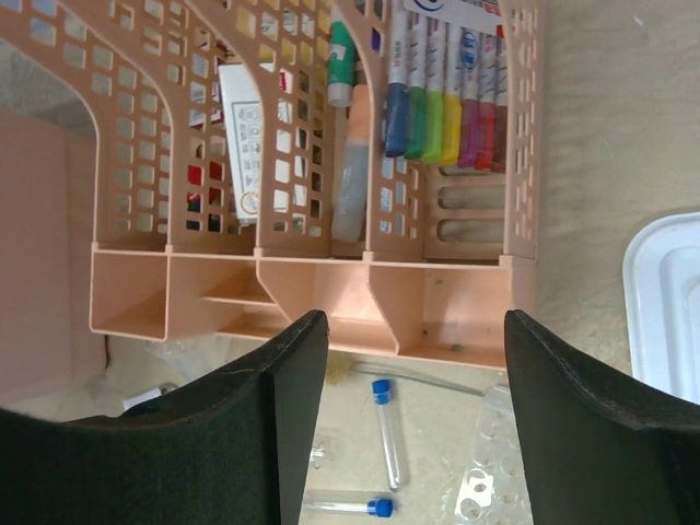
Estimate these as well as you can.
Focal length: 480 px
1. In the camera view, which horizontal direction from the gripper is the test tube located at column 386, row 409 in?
left
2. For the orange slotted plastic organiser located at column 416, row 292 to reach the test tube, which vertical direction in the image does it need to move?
down
